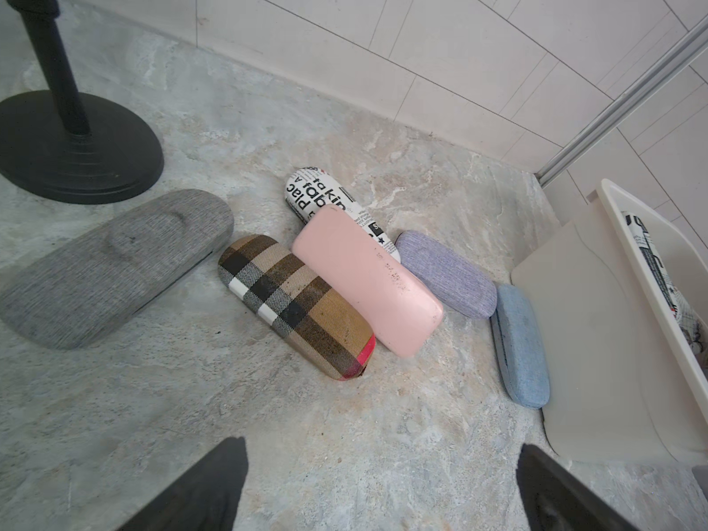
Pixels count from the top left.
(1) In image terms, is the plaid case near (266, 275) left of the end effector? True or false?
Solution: true
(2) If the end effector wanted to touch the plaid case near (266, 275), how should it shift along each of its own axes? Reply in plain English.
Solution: In the end effector's frame, the offset from the fingertips to the plaid case near (266, 275) is 10.4 cm left, 2.7 cm down and 17.0 cm forward.
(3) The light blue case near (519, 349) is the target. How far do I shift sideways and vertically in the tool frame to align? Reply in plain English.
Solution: It's 16.8 cm right and 15.4 cm down in the gripper's frame.
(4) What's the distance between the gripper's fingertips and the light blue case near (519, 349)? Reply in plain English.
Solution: Roughly 32.5 cm.
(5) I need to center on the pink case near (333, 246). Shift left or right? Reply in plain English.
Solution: Left for the pink case near (333, 246).
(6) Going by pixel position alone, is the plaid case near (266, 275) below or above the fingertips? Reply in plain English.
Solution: In the photo, the plaid case near (266, 275) is above the fingertips.
